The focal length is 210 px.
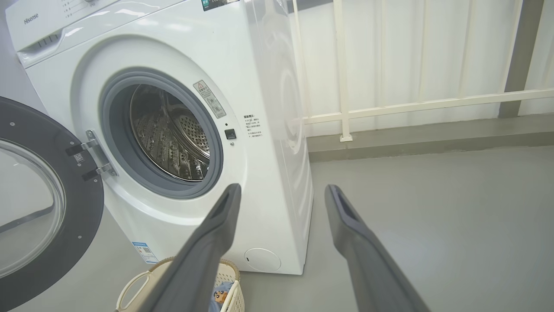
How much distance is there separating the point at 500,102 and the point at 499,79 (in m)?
0.190

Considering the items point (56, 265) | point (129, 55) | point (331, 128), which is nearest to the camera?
point (129, 55)

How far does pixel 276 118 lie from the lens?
0.461 meters

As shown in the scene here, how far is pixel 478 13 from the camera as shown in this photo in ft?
2.992

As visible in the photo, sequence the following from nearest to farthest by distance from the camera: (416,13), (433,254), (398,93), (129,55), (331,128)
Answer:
(129,55), (433,254), (416,13), (398,93), (331,128)

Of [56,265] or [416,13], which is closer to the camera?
[56,265]

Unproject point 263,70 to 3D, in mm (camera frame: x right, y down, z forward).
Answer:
(-22, -187, 391)

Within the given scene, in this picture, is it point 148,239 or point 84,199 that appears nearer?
point 84,199

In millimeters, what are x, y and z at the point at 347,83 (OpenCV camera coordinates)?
(421, -516, 1234)

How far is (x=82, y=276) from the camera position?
82.7 cm

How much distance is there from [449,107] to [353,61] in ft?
1.862

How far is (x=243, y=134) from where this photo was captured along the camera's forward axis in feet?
1.434

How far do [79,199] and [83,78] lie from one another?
0.298 metres

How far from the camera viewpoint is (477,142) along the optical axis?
39.88 inches

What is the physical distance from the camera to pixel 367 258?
69 millimetres

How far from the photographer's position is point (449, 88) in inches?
42.81

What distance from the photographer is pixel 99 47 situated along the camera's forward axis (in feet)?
1.404

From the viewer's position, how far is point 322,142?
1348 mm

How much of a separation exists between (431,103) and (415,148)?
26.0 centimetres

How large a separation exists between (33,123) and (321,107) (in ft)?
4.054

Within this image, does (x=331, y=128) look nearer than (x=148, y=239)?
No

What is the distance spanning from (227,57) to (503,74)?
138.3 centimetres

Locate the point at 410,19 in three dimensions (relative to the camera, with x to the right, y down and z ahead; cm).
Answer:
(66.6, -75.1, 101.7)
